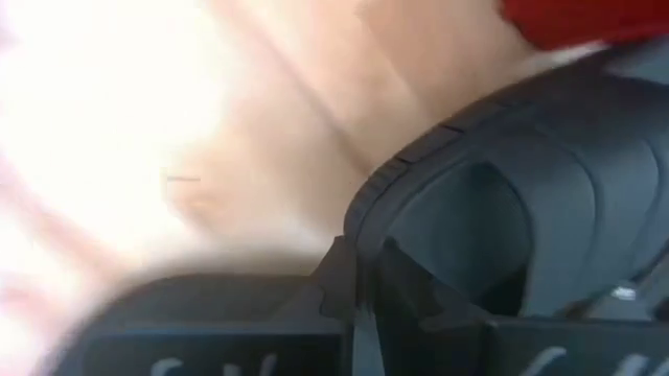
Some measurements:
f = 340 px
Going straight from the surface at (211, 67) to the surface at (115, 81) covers 4.6 cm.
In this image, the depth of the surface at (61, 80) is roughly 15.9 cm.
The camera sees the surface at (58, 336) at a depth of 17.7 cm.
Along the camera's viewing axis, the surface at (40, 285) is 17.1 cm out.
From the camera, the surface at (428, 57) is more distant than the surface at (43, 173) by 3.6 cm.
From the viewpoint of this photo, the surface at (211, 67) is 17.5 cm away.
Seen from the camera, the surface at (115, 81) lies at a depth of 16.5 cm.
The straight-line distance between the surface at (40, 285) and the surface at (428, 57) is 24.3 cm.
